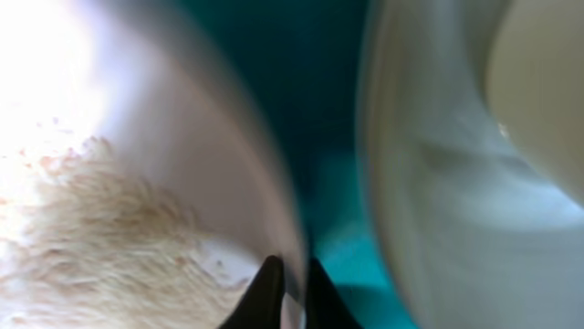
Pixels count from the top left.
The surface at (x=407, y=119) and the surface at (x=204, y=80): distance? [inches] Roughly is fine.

roughly 2 inches

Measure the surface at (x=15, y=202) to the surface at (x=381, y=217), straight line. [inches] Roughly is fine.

roughly 4 inches

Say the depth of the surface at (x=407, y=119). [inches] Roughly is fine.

roughly 3 inches

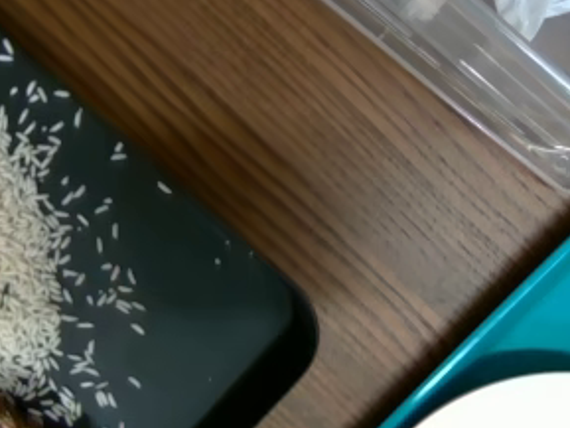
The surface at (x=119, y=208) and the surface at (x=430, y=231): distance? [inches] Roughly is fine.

roughly 5 inches

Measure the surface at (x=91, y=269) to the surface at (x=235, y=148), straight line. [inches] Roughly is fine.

roughly 3 inches

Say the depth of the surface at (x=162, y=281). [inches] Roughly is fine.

roughly 11 inches

